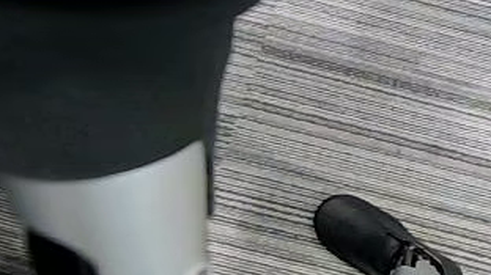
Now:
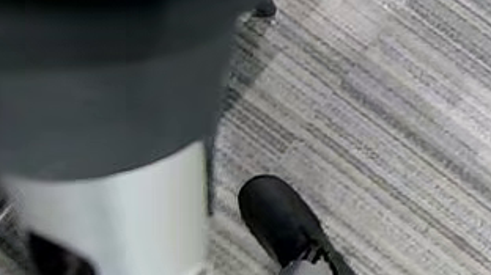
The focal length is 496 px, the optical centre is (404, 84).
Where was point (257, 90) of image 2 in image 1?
hidden
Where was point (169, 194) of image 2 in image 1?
on the gripper
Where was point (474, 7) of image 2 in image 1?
out of view
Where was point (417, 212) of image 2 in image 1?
[383, 139]
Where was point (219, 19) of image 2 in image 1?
on the gripper
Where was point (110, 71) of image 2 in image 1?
on the gripper
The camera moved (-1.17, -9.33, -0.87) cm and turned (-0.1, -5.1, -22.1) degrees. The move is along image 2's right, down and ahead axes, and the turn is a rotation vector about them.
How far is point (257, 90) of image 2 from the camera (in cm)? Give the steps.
Same point in image 1: hidden, so can't triangulate
Depth ≈ 61.4 cm
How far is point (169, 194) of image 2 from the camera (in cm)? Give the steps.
Same point in image 1: it moves with the camera, so can't triangulate
Depth ≈ 7.4 cm
